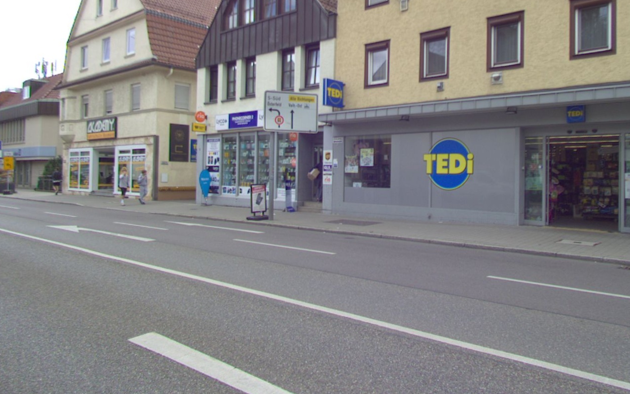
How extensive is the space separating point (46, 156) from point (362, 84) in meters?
40.6

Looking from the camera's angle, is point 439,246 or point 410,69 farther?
point 410,69

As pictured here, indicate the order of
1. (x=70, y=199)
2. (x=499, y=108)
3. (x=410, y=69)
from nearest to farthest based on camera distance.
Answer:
(x=499, y=108)
(x=410, y=69)
(x=70, y=199)

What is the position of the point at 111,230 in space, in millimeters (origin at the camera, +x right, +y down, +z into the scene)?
(-5274, 840, 13270)

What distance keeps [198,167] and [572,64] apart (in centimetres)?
1676

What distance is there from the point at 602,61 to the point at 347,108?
8155 millimetres

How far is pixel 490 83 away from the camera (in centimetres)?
1352

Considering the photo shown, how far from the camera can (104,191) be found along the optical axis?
107 ft

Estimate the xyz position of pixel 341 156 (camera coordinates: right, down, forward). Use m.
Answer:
(0.96, -1.38, 17.43)

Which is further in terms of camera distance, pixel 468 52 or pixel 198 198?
pixel 198 198

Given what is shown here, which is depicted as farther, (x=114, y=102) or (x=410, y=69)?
(x=114, y=102)

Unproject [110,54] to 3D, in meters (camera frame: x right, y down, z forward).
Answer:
(-12.31, -8.39, 30.10)

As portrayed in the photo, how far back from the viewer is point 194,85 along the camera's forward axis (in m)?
27.9

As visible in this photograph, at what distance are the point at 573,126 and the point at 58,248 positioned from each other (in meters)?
12.1

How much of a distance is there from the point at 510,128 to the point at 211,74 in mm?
14887

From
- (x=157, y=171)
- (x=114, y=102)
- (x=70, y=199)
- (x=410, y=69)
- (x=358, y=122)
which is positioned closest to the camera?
(x=410, y=69)

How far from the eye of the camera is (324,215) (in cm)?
1768

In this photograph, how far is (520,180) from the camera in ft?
42.6

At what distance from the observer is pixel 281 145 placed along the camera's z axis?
19837 millimetres

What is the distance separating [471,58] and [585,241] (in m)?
6.06

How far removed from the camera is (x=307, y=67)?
62.3 ft

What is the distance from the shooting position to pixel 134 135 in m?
28.0

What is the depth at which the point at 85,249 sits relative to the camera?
31.9 feet
